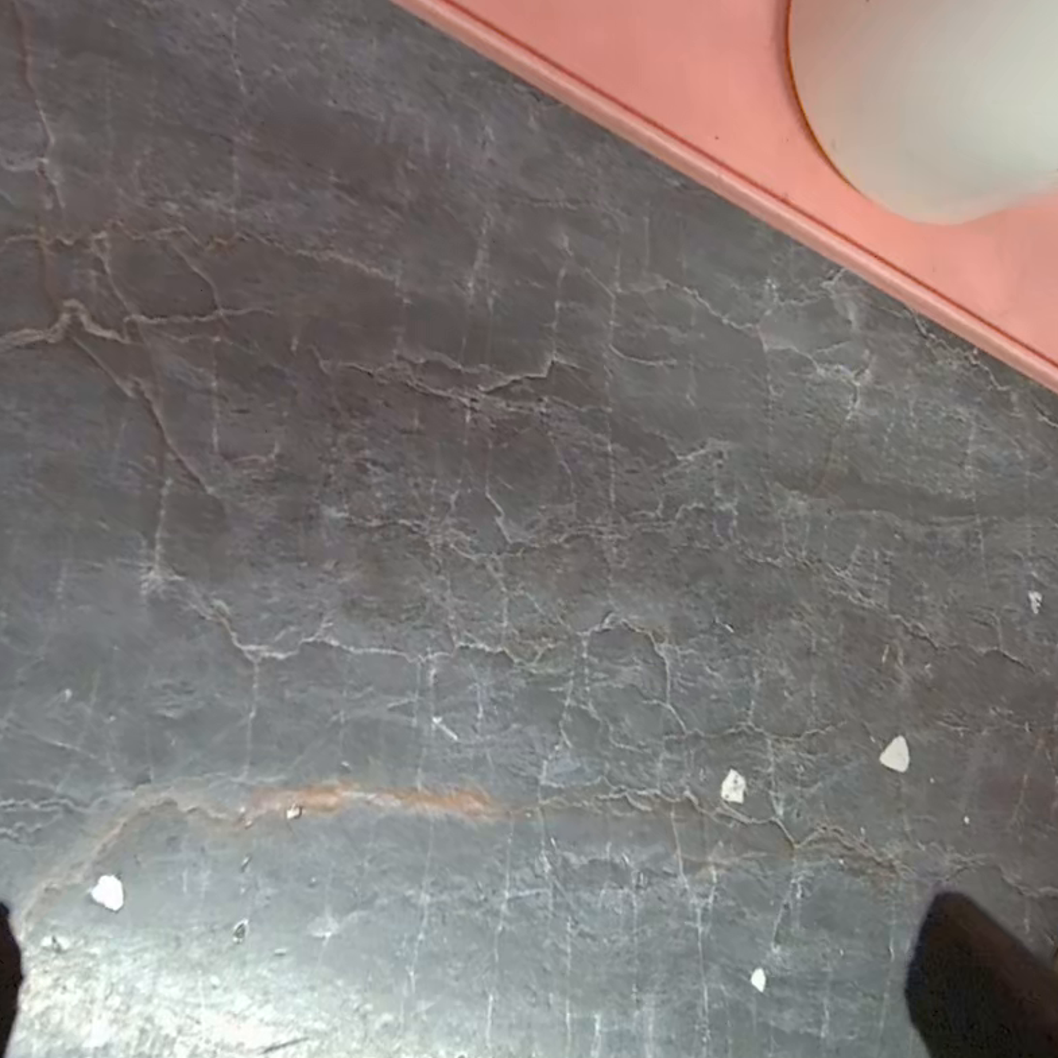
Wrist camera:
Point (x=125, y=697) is 0.00 m above the table.
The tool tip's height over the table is 0.11 m.
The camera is 0.20 m above the table.
